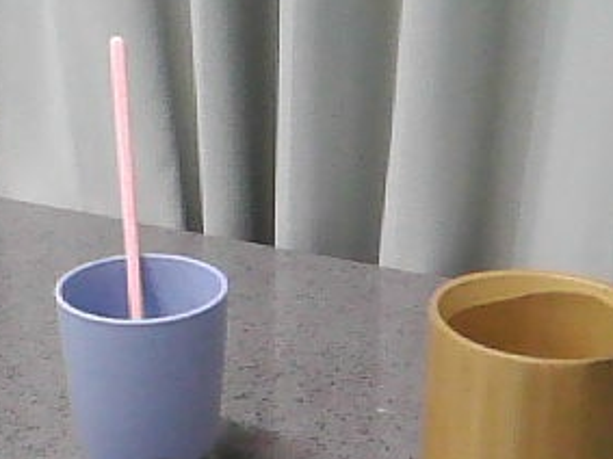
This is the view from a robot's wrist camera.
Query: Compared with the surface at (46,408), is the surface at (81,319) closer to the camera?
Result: Yes
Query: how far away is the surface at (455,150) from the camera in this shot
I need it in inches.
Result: 29.6 inches
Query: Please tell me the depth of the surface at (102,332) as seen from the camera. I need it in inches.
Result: 17.2 inches
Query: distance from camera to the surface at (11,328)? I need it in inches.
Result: 26.3 inches
